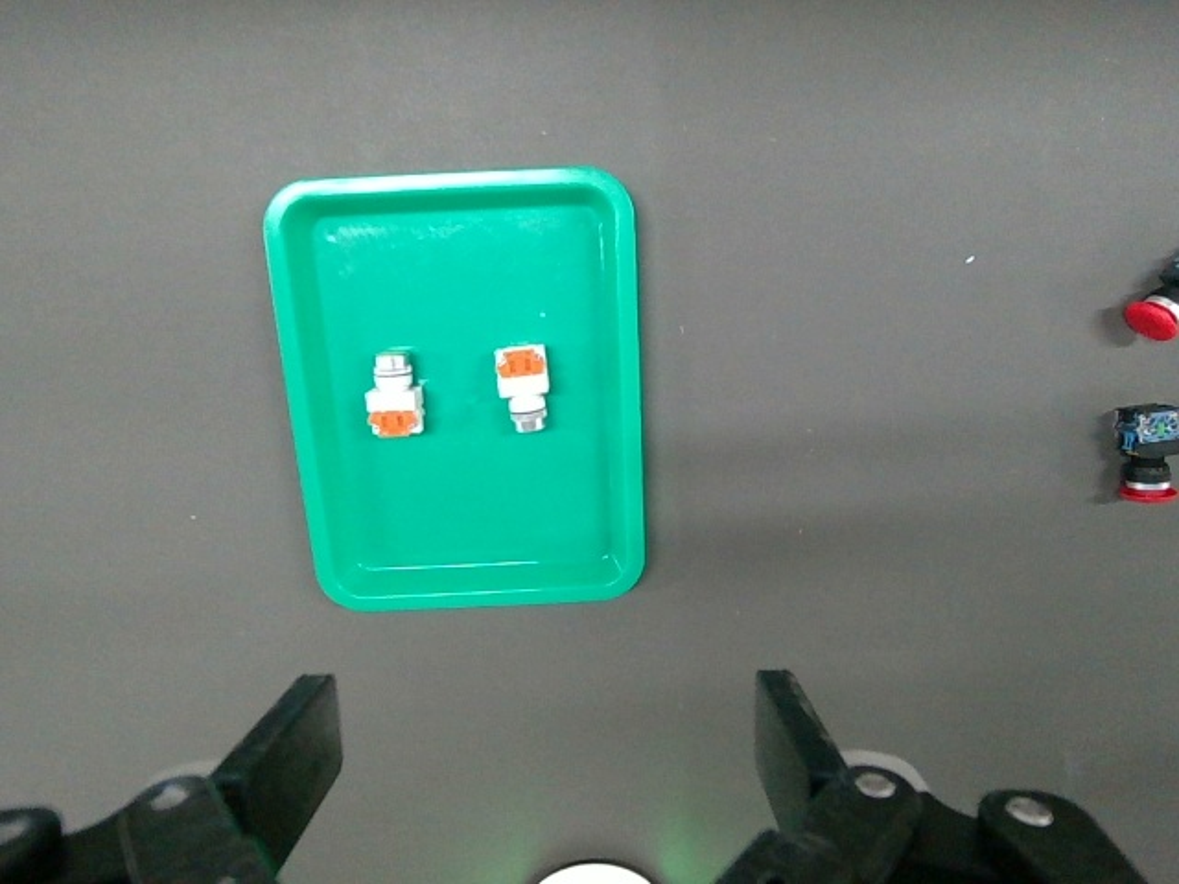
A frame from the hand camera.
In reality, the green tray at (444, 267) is 26.3 cm wide.
